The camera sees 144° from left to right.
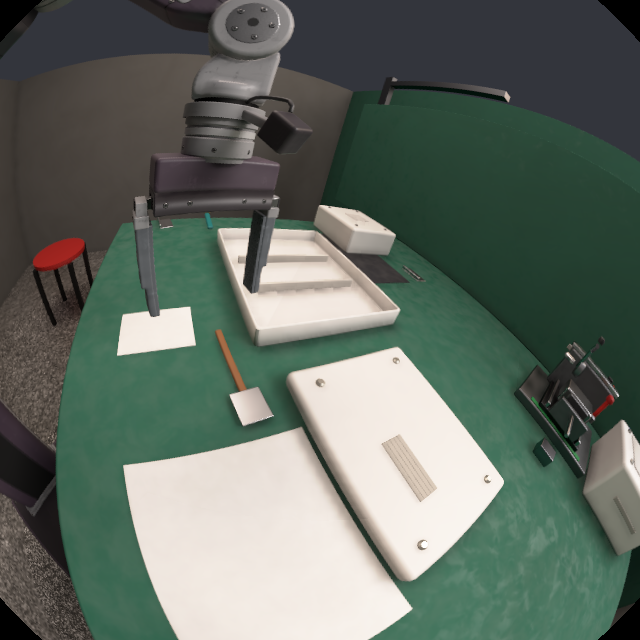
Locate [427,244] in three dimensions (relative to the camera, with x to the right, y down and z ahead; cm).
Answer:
(56.2, -39.5, 121.5)

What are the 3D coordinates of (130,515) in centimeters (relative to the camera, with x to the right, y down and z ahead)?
(-23.9, 24.7, 19.0)

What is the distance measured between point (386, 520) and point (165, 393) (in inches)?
14.79

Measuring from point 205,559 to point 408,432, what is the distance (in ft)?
1.149

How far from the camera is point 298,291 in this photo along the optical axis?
660 millimetres

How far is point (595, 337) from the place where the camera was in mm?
542

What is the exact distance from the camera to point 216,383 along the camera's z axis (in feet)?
1.295

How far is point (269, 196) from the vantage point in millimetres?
217

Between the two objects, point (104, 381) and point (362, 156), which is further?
point (362, 156)

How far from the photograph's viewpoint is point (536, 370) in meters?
0.642

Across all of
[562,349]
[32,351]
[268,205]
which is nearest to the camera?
[268,205]

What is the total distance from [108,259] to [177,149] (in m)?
1.784

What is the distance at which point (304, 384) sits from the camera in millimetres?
401

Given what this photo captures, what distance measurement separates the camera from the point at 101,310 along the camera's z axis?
42.4 cm

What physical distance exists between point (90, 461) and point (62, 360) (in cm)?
135.9

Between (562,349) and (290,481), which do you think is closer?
(290,481)

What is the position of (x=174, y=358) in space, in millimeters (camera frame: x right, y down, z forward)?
(-262, 69, 405)

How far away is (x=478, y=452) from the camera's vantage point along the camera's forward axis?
0.358m

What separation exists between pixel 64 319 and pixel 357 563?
6.634ft

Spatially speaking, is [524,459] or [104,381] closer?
[104,381]

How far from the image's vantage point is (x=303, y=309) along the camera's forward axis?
605mm

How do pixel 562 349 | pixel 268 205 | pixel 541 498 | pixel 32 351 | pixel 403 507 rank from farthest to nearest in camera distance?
pixel 32 351
pixel 562 349
pixel 541 498
pixel 403 507
pixel 268 205

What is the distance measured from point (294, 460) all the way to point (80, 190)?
8.806 feet
